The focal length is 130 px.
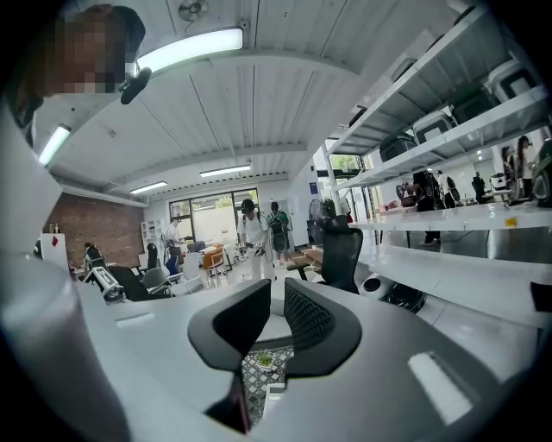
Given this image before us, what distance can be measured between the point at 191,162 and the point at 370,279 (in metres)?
3.656

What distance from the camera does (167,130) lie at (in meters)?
1.507

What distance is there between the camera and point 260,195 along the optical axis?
14.728 ft

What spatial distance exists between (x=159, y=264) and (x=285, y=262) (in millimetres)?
4383

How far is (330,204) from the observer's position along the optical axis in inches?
174.09

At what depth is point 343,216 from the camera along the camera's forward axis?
1109 mm

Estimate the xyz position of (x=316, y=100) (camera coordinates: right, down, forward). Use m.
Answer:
(0.615, -1.810, 1.580)

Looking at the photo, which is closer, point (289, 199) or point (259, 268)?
point (259, 268)

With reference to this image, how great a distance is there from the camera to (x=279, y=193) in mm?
4604

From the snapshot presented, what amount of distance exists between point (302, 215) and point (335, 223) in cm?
332.9

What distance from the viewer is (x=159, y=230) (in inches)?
146.77

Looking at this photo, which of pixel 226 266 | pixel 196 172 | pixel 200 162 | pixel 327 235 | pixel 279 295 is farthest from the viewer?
pixel 226 266

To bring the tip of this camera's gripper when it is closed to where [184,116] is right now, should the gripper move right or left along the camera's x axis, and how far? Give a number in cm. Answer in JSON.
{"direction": "left", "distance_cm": 135.7}

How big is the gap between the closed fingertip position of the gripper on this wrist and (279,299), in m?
1.643

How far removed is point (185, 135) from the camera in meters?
1.791

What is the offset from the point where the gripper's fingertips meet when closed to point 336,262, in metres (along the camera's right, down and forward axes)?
(0.579, 0.392, 1.023)

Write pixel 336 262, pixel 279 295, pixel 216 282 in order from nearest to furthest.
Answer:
pixel 336 262 → pixel 279 295 → pixel 216 282

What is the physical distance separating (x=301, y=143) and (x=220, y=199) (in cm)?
323.6

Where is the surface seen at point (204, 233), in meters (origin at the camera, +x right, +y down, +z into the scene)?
(-2.538, 0.613, 4.204)

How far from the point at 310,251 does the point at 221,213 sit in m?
3.232

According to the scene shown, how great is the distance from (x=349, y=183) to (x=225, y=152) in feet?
8.342

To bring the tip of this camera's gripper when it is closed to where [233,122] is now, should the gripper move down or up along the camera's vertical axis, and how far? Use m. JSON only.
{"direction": "up", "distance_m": 1.610}

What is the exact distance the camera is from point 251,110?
1.638 metres

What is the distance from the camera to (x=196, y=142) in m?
2.062

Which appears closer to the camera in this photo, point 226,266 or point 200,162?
point 200,162

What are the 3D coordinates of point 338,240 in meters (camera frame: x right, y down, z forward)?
(0.594, 0.234, 1.166)

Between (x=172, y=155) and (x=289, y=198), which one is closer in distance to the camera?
(x=172, y=155)
